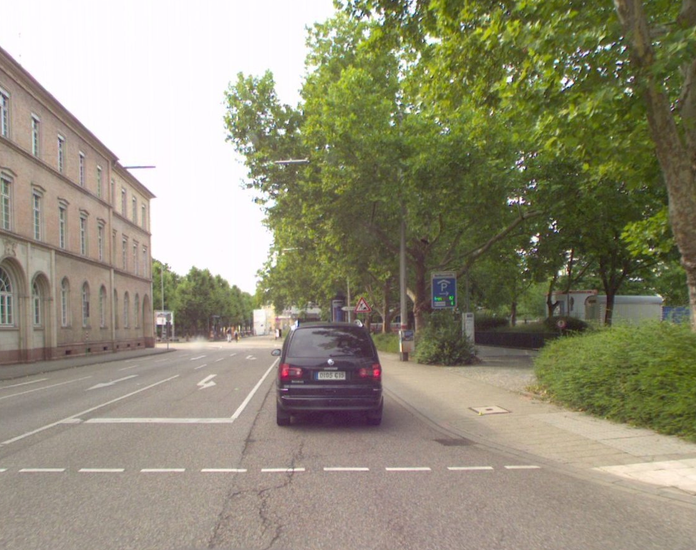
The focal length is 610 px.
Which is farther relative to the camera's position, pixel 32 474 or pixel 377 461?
pixel 377 461

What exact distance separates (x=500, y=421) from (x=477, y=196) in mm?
11607

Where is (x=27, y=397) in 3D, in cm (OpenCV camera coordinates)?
(-795, 296, 1418)

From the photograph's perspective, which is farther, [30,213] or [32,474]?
[30,213]

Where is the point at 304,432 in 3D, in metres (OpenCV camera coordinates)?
(-0.74, 2.47, 9.39)

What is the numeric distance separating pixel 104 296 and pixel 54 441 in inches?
1323

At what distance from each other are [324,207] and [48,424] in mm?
16239

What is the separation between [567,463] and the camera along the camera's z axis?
7.20m

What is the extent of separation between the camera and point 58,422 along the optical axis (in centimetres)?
1004

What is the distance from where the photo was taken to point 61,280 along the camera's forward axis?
3211 centimetres

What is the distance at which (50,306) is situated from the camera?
99.9 ft

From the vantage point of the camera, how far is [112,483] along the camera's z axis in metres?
6.15

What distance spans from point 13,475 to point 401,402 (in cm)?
833

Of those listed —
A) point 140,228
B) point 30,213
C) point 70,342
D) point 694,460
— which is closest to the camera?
point 694,460

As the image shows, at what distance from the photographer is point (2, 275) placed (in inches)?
1062

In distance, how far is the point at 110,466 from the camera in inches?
271

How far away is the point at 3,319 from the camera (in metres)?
27.4

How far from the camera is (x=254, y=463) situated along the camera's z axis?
7.09m

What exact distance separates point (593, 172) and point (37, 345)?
93.0 ft

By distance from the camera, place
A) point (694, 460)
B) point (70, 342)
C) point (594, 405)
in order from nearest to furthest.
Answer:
point (694, 460), point (594, 405), point (70, 342)

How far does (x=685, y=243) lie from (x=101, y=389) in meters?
13.6

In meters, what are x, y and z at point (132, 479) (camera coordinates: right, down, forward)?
(-2.38, 2.20, 6.28)

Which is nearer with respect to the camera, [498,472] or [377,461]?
[498,472]
